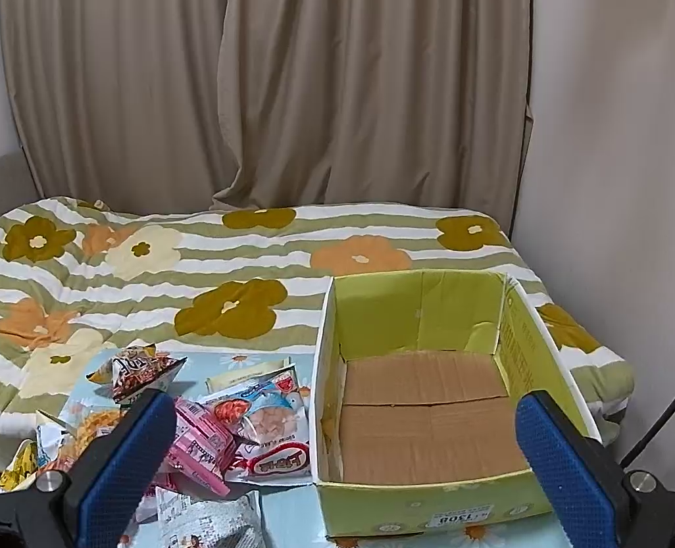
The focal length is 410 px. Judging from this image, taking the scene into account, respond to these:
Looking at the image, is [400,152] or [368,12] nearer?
[368,12]

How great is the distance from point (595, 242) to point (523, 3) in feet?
3.016

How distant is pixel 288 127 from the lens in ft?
4.695

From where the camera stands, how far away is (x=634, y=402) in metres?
0.756

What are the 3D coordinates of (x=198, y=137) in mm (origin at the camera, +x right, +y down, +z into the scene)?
(-560, -547, 1484)

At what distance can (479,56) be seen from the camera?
1270 millimetres

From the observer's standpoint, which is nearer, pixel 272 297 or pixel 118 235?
pixel 272 297

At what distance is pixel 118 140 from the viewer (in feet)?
4.875

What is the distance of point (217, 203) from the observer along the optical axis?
5.201 ft

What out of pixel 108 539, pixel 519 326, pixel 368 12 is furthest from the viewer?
pixel 368 12

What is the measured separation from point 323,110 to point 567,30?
939mm

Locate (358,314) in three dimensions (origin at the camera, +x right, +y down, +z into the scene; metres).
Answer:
(0.029, 0.055, 0.538)

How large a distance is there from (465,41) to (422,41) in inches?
6.77

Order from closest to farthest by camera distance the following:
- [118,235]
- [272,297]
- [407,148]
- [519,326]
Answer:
1. [519,326]
2. [272,297]
3. [118,235]
4. [407,148]

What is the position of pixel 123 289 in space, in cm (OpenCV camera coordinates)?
(-63.4, 4.5, 107.0)

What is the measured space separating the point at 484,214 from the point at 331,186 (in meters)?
0.614

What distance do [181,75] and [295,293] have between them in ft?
3.267

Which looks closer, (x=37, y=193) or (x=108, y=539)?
(x=108, y=539)

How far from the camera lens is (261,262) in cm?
118.7

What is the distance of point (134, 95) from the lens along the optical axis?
4.492ft

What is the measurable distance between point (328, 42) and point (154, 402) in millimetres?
1492

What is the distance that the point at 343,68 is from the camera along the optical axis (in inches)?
52.82

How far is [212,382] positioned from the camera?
49.9 centimetres
